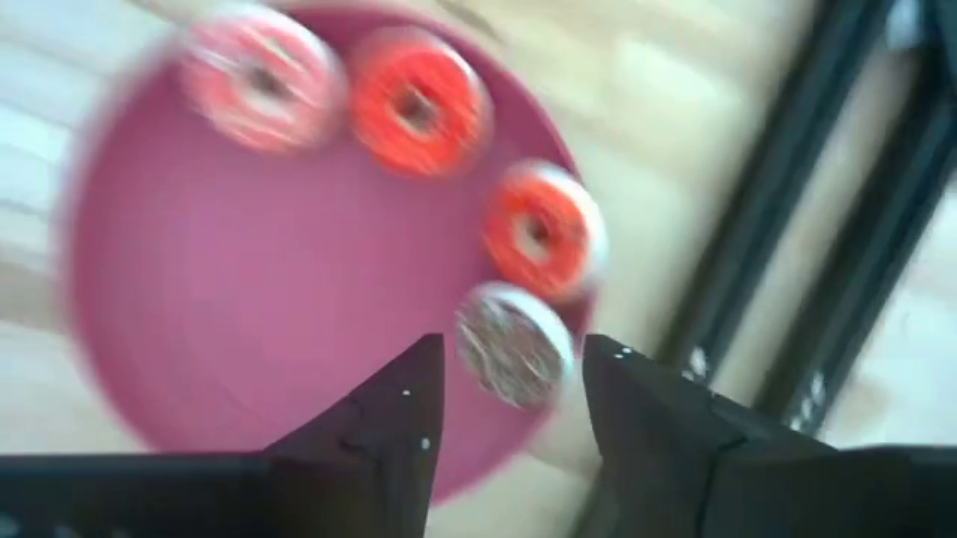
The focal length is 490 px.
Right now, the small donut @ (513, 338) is 6.7 cm from the gripper tips.
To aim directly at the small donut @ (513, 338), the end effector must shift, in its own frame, down.
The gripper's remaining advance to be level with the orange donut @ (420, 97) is 8.5 cm.
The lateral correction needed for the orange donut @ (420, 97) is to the left.
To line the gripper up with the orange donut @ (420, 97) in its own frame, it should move 3.0 cm left and 5.4 cm up.
